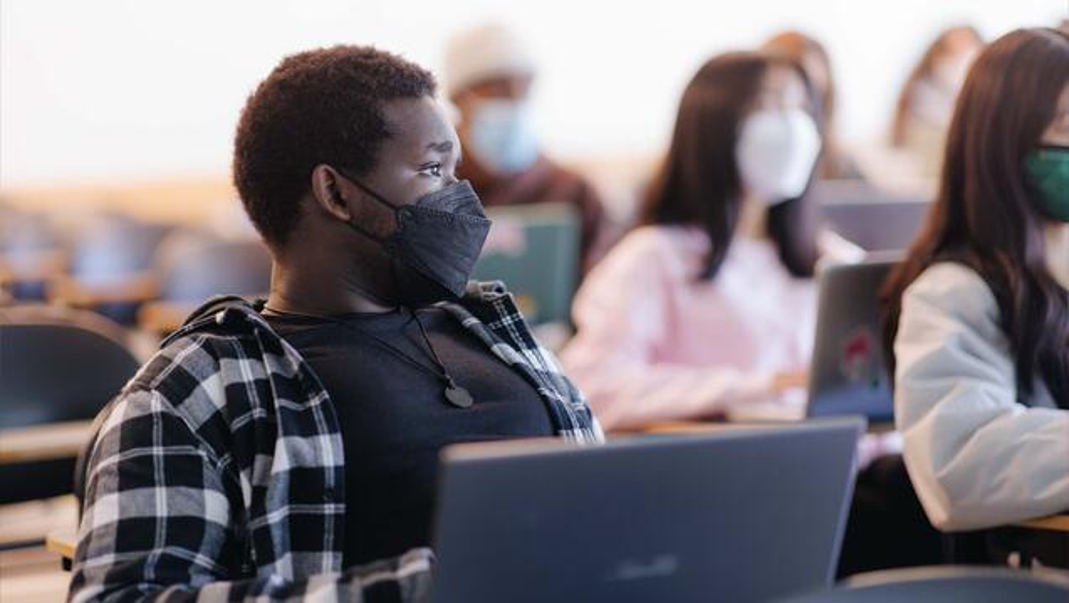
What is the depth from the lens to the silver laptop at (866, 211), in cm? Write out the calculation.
Opposite edges: (815, 190), (926, 215)
True size across the line of sight: about 25.7 cm
Size in the image = sqrt((926 - 815)^2 + (215 - 190)^2) = 114 px
Focal length: about 2760 px
Distance = focal length * true size / size in the image = 2760 * 25.7 / 114 = 622.2 cm
